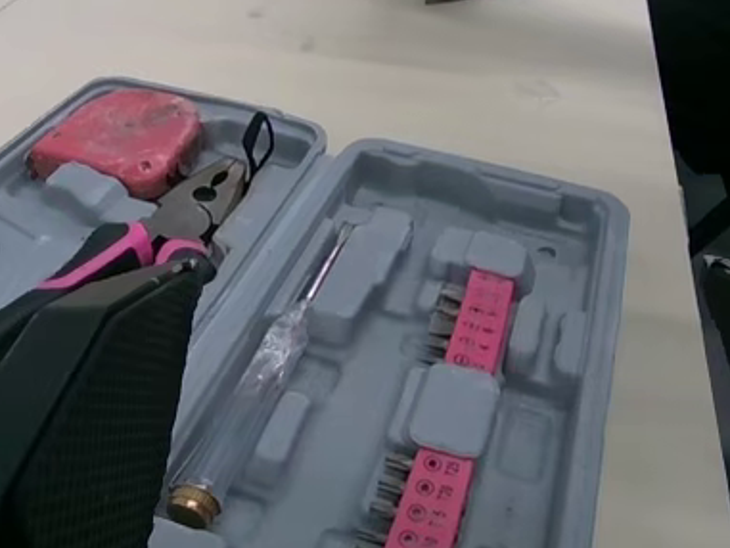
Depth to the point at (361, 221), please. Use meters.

0.292 m

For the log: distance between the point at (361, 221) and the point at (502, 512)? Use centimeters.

12.7 cm

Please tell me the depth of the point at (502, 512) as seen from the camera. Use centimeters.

20.5 cm

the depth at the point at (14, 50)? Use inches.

16.3 in

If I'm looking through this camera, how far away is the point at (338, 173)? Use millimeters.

301 mm

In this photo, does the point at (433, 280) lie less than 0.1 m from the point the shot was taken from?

nope

